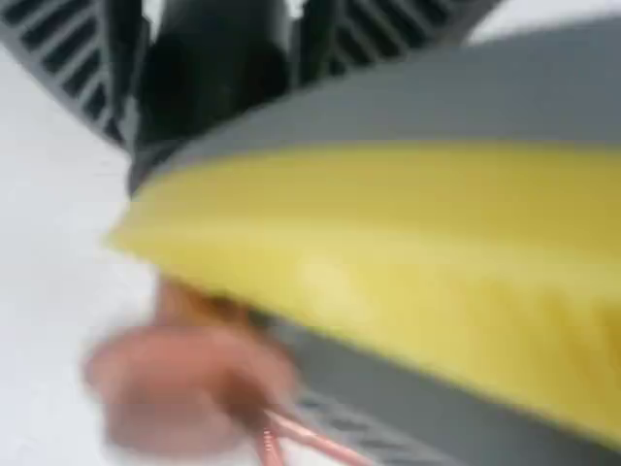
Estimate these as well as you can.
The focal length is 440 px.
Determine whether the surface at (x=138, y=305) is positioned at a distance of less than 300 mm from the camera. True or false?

True

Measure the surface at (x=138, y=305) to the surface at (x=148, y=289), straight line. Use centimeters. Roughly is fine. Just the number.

1

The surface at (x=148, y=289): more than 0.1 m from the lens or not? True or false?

True

